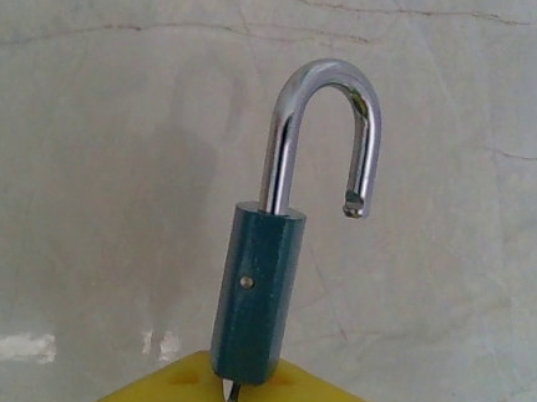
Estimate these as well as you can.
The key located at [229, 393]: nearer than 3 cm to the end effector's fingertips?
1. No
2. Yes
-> 2. Yes
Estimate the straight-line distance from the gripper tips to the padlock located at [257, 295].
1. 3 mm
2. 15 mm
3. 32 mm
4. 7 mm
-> 3. 32 mm
